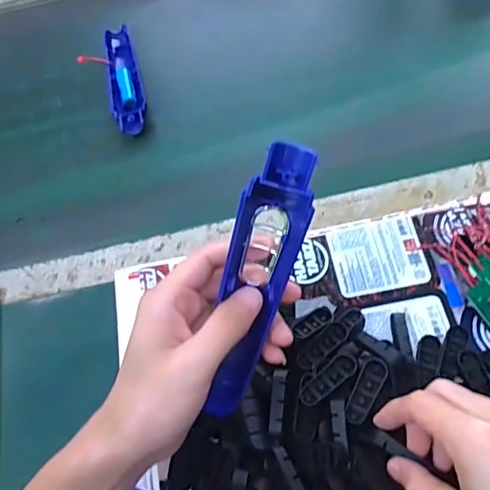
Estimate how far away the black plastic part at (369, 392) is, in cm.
34.1
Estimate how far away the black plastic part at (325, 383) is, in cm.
34.8
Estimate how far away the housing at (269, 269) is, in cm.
29.2
